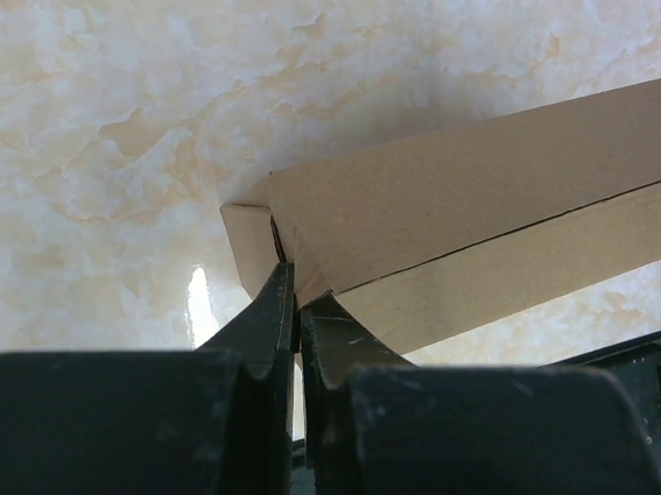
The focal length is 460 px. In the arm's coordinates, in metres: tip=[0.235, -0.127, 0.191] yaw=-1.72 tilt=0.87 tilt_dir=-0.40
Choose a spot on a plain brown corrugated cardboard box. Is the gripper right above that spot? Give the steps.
Plain brown corrugated cardboard box: at (441, 233)
Where the gripper would land: (234, 238)
Offset right in the picture: about 0.047 m
Offset up in the picture: about 0.013 m
Picture right, in the arm's axes = (cos(yaw), sin(yaw)) = (cos(-1.72), sin(-1.72)) = (-0.149, -0.989)
Picture up, in the arm's axes = (-sin(yaw), cos(yaw)) = (0.989, -0.149)
Move = offset right * picture right + offset up * picture up = 0.047 * (-0.149, -0.989) + 0.013 * (0.989, -0.149) = (0.006, -0.048) m
Goal = tip + move = (0.235, -0.127) + (0.006, -0.048) = (0.241, -0.175) m
Distance to move = sqrt(0.006^2 + (-0.048)^2) = 0.048 m
Lined up (within 0.02 m)? 0.048 >= 0.02, so no
